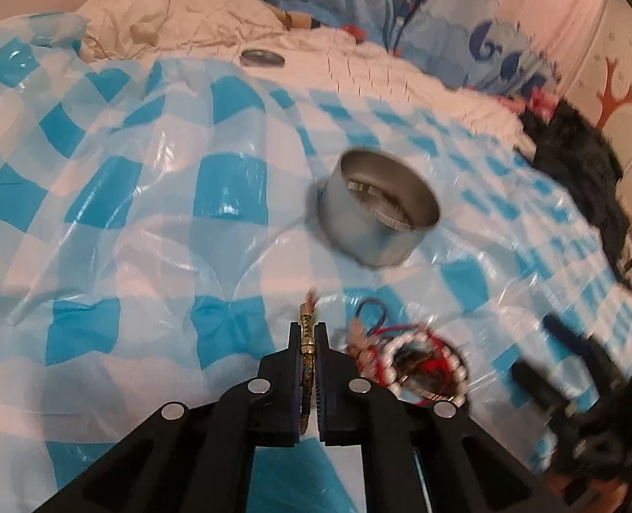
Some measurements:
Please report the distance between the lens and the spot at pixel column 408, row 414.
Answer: It's roughly 7.3 cm from the lens.
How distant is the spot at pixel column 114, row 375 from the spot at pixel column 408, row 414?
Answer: approx 13.6 cm
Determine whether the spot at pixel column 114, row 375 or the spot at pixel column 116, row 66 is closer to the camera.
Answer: It's the spot at pixel column 114, row 375.
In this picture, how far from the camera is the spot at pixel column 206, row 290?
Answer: I'd estimate 16.9 cm.
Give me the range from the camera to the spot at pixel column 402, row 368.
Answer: The camera is 16.9 cm from the spot at pixel column 402, row 368.
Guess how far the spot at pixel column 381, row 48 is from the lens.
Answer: Estimated at 75.7 cm.
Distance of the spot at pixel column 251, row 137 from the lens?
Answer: The camera is 21.1 cm from the spot at pixel column 251, row 137.
